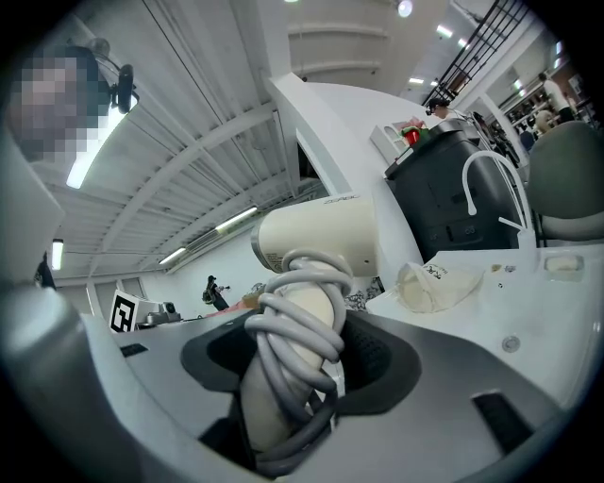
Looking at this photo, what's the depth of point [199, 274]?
Approximately 4.06 metres.
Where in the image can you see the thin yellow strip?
Can't see any thin yellow strip.
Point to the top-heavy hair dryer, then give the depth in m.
[317, 236], 0.10 metres
